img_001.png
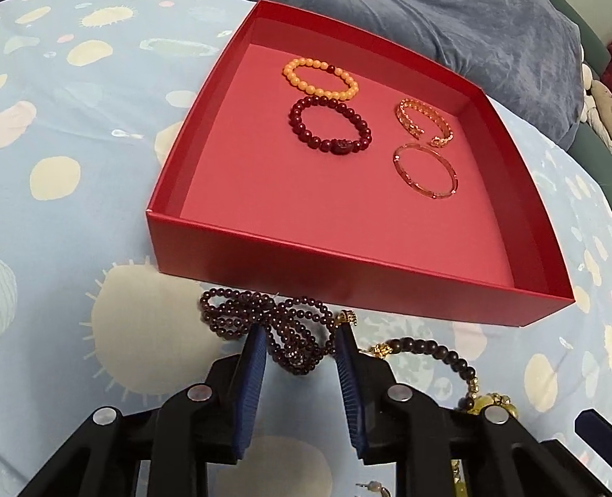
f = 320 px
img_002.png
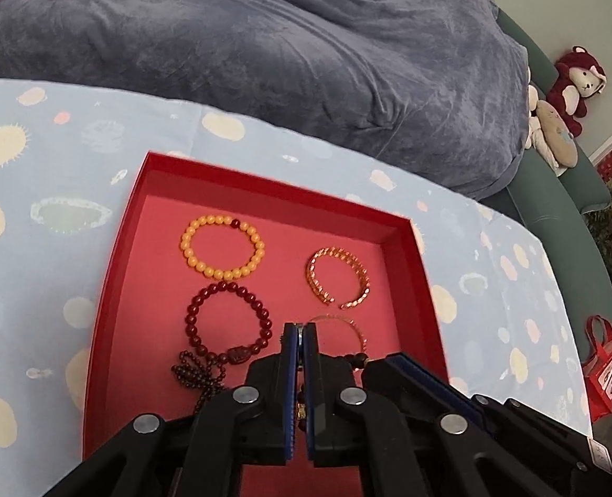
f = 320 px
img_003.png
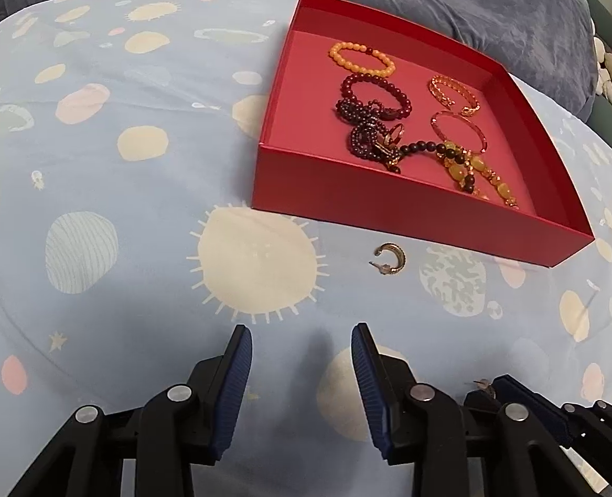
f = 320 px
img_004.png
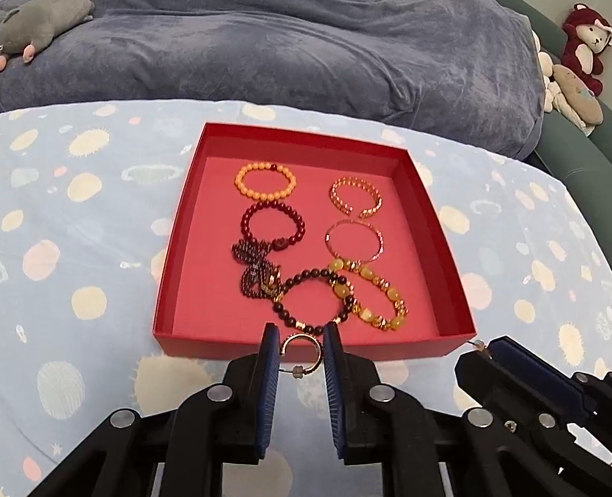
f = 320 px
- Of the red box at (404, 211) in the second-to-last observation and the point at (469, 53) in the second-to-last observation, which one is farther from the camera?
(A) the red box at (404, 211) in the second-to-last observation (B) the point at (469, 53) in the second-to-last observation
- B
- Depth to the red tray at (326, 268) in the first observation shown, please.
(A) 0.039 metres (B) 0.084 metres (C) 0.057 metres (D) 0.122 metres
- D
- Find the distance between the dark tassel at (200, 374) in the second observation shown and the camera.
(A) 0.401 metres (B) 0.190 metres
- B
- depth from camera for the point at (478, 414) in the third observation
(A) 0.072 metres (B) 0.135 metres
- A
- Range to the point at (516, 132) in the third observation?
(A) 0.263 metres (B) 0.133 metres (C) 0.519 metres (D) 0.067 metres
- A
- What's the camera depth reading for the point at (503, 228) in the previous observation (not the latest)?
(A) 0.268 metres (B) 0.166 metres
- B
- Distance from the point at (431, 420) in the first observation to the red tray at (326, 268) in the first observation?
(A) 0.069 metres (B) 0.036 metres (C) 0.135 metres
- A
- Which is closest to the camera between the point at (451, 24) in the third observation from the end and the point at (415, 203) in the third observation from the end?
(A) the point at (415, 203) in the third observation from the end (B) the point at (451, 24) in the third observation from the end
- A
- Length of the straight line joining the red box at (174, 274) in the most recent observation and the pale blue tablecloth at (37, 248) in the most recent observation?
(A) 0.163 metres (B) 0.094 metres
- A
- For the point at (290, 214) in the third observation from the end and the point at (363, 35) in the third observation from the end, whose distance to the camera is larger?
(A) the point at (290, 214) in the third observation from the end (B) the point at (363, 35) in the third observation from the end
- B
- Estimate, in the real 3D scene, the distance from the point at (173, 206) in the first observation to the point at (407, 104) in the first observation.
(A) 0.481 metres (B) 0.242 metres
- B
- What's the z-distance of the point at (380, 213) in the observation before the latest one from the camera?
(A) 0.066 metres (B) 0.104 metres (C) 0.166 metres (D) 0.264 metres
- C
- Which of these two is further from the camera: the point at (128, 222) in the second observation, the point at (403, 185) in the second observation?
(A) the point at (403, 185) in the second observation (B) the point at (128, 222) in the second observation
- A
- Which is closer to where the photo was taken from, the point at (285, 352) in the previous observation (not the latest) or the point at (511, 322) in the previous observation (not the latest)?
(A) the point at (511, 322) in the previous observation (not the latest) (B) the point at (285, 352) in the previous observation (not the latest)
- B
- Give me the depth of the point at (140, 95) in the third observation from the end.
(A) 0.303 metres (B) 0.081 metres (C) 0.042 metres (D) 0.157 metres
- A
